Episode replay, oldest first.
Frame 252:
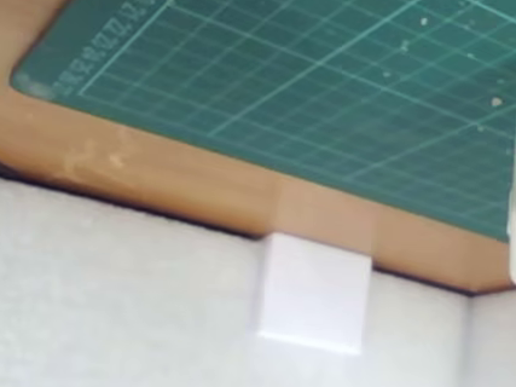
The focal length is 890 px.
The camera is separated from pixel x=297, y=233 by fifty-six centimetres.
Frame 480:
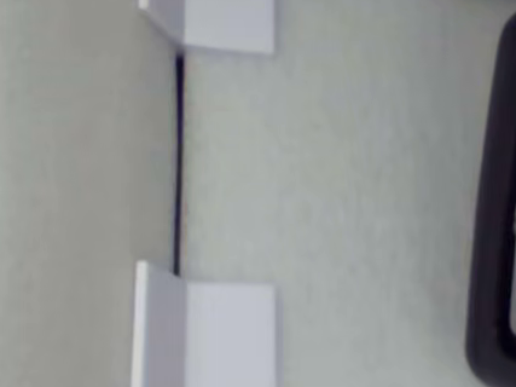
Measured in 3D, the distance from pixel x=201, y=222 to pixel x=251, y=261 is four centimetres.
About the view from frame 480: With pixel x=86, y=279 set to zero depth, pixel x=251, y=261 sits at ten centimetres.
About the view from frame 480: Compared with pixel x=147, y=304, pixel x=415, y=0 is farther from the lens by fifteen centimetres.
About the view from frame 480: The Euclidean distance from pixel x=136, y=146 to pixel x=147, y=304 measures nine centimetres.
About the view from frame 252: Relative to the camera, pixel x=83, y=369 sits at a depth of fifty-one centimetres.
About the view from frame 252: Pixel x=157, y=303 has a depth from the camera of fifty-four centimetres.
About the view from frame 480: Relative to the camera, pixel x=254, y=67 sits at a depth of sixty centimetres.
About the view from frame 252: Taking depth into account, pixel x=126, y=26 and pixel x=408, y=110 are eleven centimetres apart.
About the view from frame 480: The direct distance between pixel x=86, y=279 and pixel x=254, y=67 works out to twenty centimetres.
